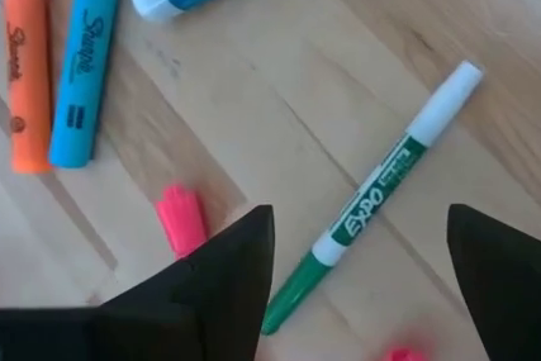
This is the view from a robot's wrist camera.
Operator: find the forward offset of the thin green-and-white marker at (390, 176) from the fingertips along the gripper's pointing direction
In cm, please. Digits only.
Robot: 3.6
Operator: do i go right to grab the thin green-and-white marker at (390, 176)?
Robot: Yes
